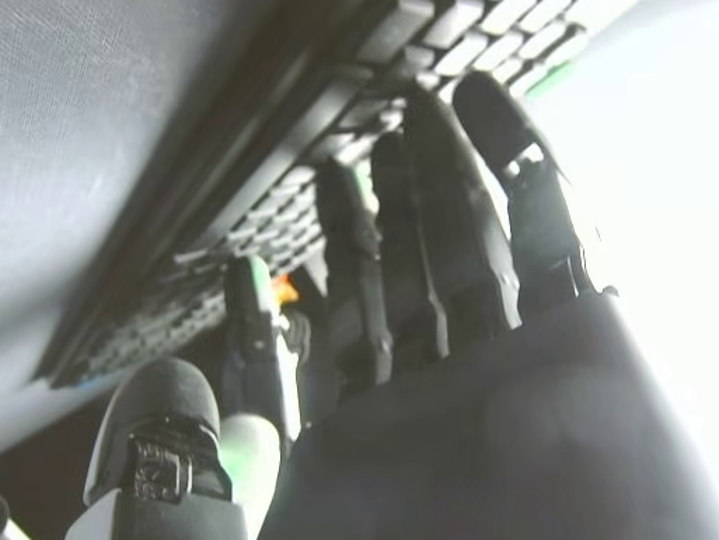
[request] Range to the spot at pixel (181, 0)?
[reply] 10.2 cm.
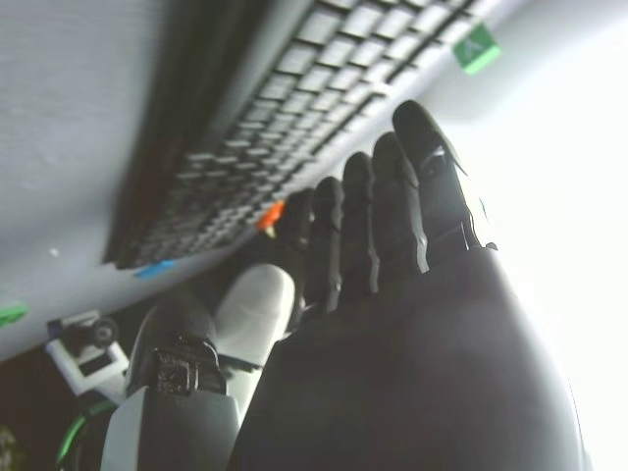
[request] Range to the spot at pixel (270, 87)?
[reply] 16.7 cm.
